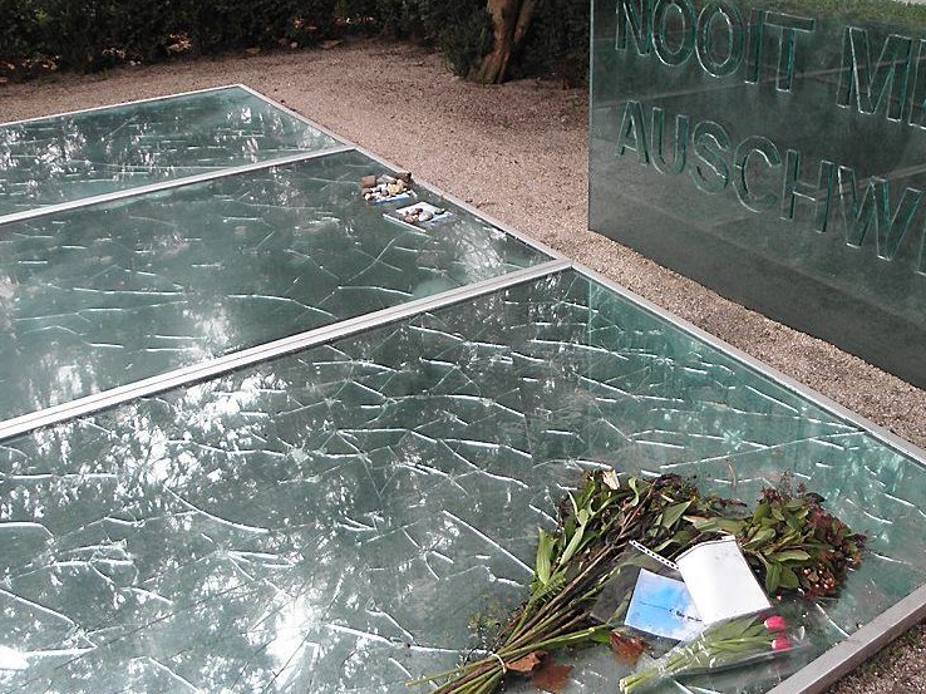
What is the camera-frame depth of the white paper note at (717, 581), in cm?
259.2
